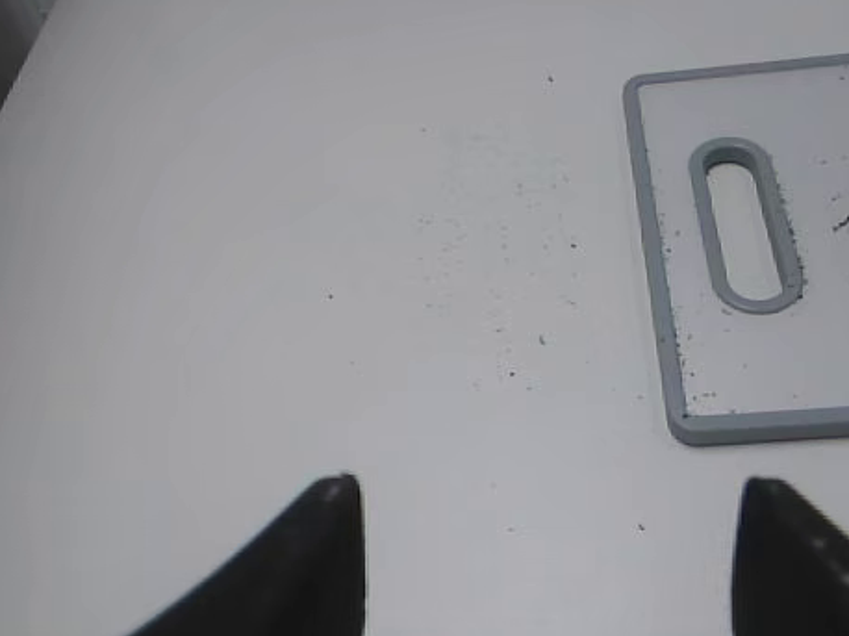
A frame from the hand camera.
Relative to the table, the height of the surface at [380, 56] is 0 mm.
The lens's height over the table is 334 mm.
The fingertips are 219 mm off the table.
